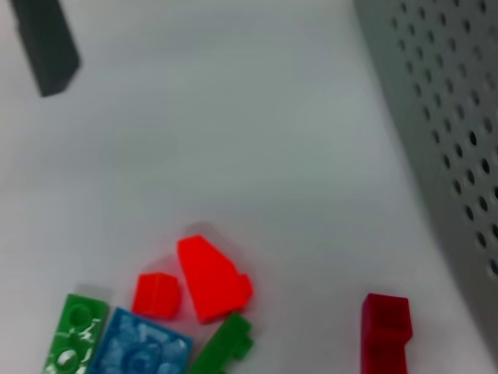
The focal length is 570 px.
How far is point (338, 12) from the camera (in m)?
0.277
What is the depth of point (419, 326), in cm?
22.9
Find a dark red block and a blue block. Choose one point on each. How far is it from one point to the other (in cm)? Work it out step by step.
Dark red block: pixel (386, 345), depth ≈ 21.9 cm
Blue block: pixel (135, 359), depth ≈ 21.6 cm
Gap across the image ≈ 9.5 cm
Depth gap = 21.9 - 21.6 = 0.3 cm
Straight-line distance = √(gap across the image² + depth gap²) = √(9.5² + 0.3²) = 9.5 cm
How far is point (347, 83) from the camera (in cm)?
26.5
